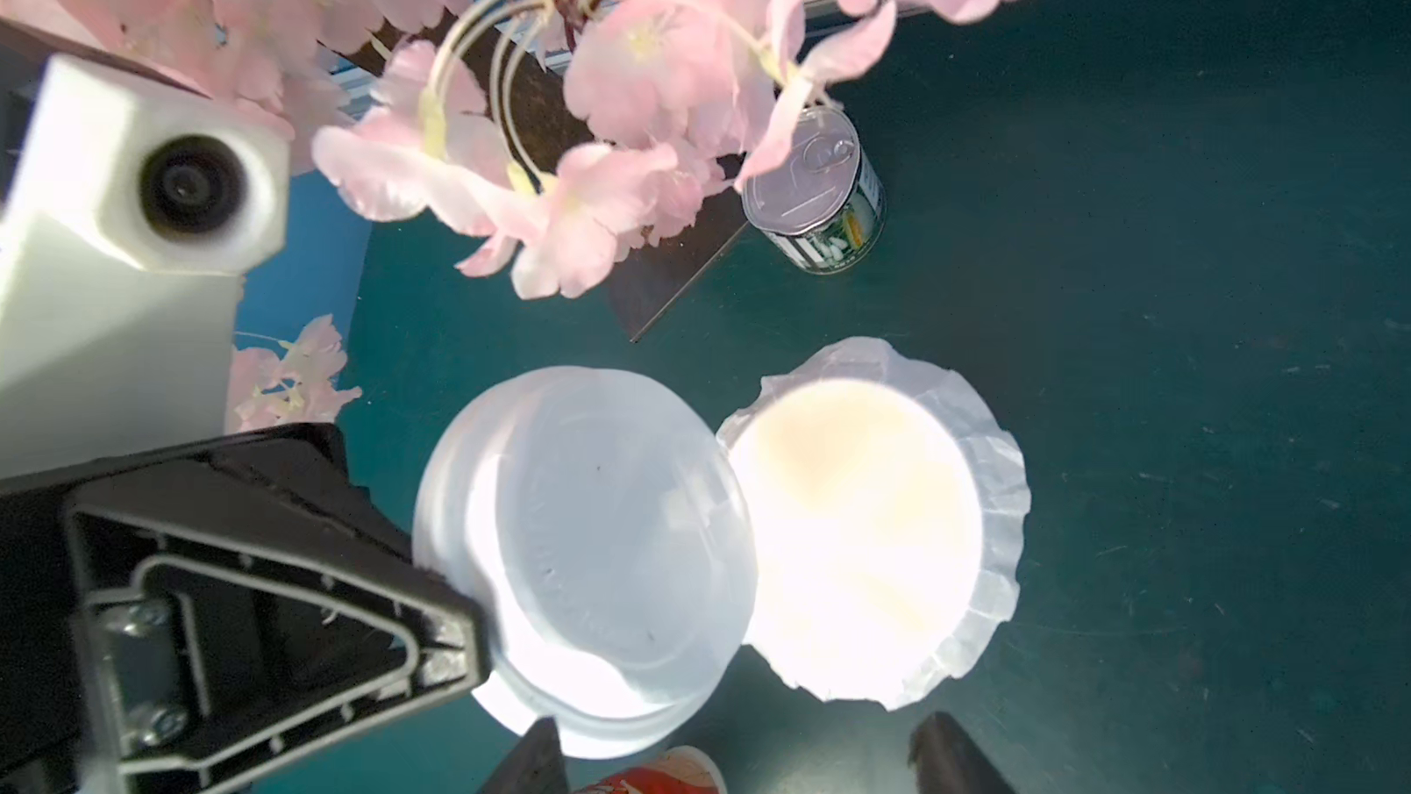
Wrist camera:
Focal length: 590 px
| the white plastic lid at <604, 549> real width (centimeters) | 7 |
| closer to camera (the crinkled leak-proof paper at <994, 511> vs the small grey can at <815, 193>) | crinkled leak-proof paper |
